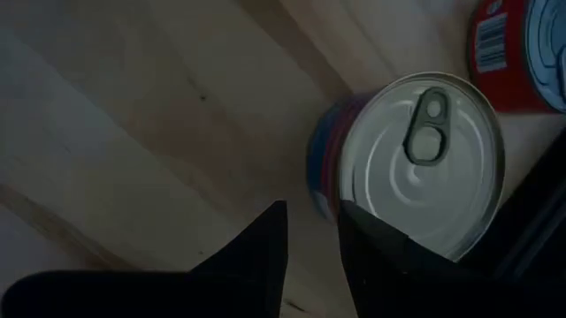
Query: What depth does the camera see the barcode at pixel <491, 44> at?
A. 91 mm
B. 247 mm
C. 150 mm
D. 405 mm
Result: C
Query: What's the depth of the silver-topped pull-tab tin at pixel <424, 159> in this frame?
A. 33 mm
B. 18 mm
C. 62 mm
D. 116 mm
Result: D
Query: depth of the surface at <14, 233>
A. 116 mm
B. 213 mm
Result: A
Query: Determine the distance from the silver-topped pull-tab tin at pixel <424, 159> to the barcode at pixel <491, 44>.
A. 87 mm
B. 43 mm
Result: A
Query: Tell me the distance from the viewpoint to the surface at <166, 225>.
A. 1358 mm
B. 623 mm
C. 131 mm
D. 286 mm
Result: C
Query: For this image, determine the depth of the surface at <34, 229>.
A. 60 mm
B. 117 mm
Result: B
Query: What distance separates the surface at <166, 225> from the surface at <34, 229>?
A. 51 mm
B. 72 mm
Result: A
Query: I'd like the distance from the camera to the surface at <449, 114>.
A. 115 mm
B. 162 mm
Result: A
